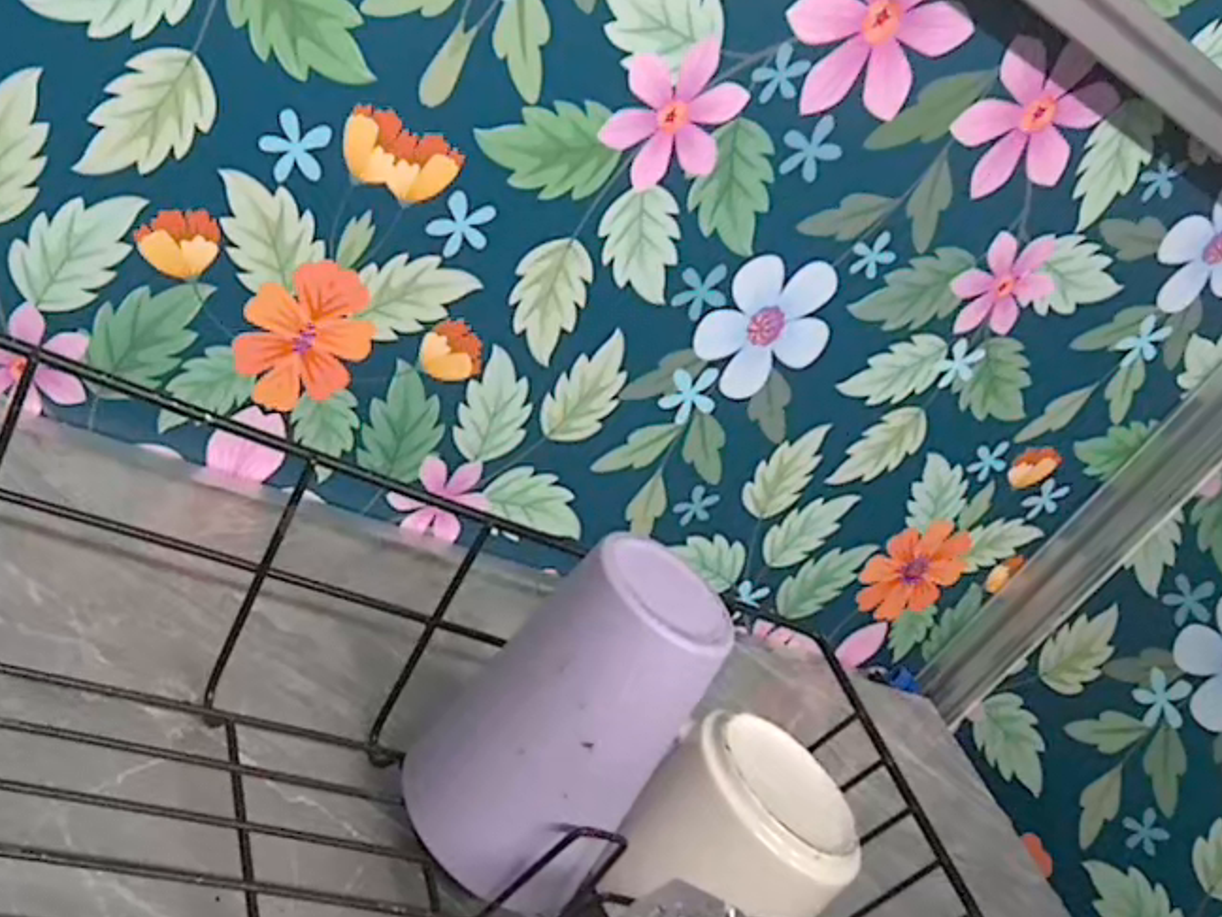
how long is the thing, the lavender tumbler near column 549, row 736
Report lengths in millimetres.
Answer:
Approx. 142 mm.
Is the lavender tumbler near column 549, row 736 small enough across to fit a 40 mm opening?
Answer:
No.
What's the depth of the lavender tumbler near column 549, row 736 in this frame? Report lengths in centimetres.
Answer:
Approx. 46.6 cm.
